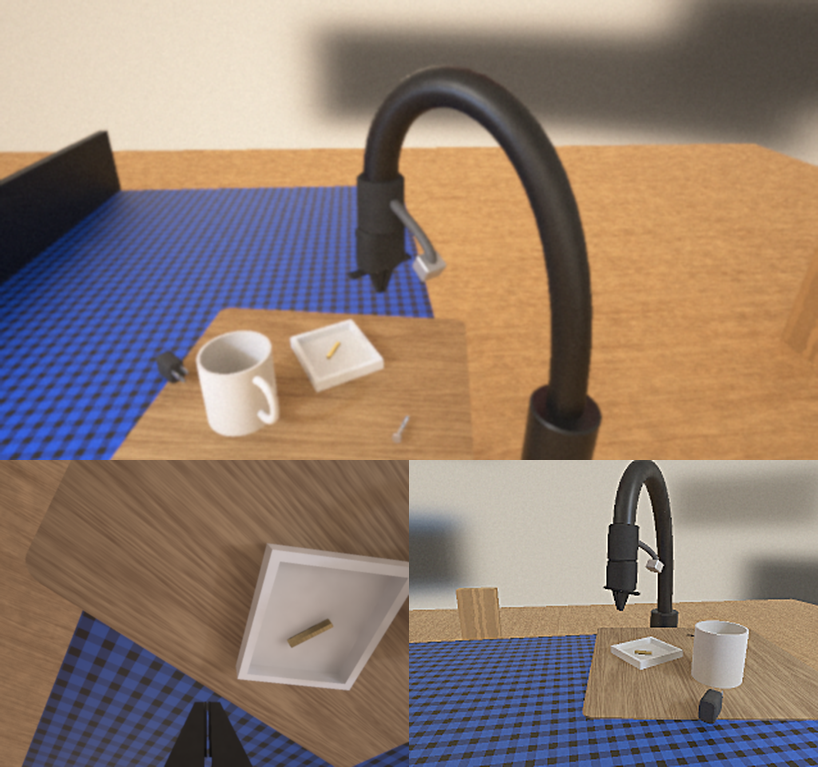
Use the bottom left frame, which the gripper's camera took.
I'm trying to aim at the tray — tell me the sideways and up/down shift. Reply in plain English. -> In the wrist camera view, aligning the jaws with the tray takes a move of 83 millimetres to the right and 21 millimetres up.
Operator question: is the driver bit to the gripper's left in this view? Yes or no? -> No.
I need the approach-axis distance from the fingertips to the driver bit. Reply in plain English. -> The gripper's remaining advance to be level with the driver bit is 72 millimetres.
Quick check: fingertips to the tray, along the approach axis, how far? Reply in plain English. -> In the pointing direction, the distance still to close between the jaws and the tray is 78 millimetres.
